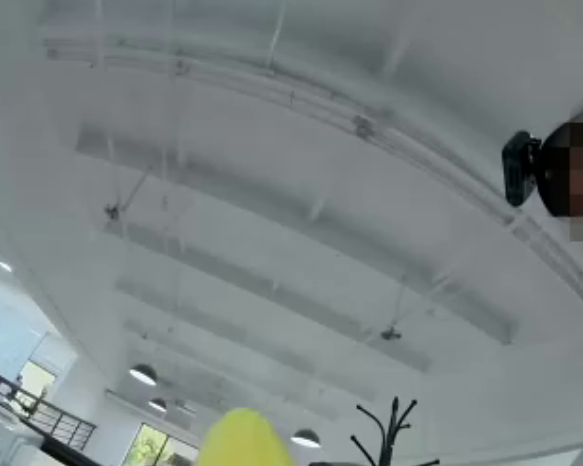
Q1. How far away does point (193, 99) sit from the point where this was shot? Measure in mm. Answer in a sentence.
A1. From the viewpoint of this photo, point (193, 99) is 2422mm away.

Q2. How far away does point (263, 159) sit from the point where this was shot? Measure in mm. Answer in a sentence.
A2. From the viewpoint of this photo, point (263, 159) is 2714mm away.

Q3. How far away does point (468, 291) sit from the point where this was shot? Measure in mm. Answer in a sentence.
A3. From the viewpoint of this photo, point (468, 291) is 3001mm away.

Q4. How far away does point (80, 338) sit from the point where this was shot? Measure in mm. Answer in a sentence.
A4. From the viewpoint of this photo, point (80, 338) is 4187mm away.

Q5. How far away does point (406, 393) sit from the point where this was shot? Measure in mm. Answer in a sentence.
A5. From the viewpoint of this photo, point (406, 393) is 4456mm away.

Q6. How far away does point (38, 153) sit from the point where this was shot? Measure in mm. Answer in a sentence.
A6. From the viewpoint of this photo, point (38, 153) is 2342mm away.

